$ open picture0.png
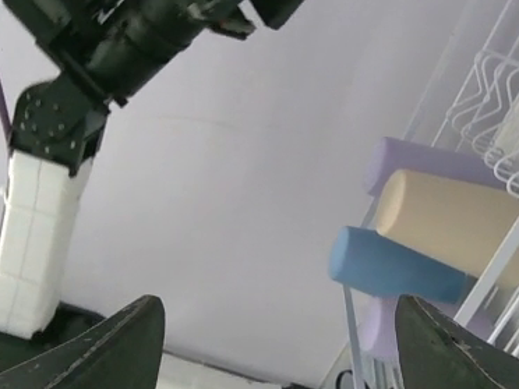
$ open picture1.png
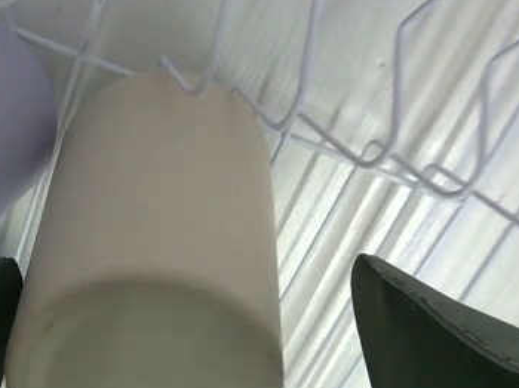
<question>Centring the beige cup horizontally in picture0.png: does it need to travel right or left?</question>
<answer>left</answer>
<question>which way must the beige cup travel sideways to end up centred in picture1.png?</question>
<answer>right</answer>
